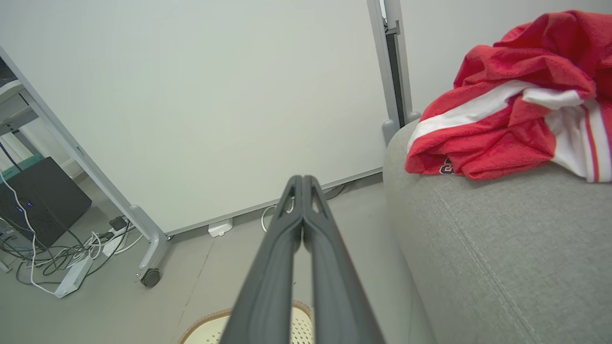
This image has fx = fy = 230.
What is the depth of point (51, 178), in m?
1.606
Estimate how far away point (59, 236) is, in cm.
151.8
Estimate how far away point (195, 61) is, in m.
0.625
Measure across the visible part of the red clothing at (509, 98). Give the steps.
True span ≈ 14.8 cm
Edges: (508, 173), (511, 31)
Span in pixels = sqrt((511 - 508)^2 + (173 - 31)^2) = 142 px
